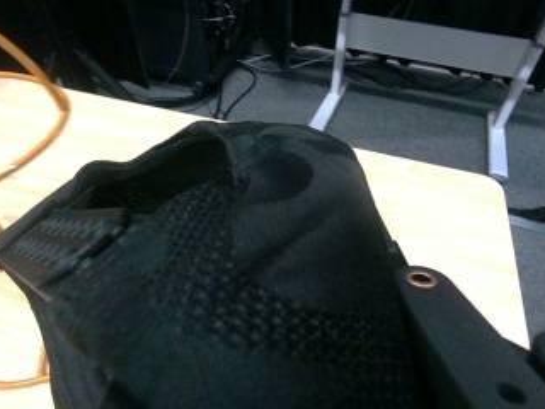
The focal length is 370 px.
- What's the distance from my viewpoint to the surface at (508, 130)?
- Around 162.8 cm
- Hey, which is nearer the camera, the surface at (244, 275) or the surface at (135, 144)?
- The surface at (244, 275)
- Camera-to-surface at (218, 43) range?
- Around 184.0 cm
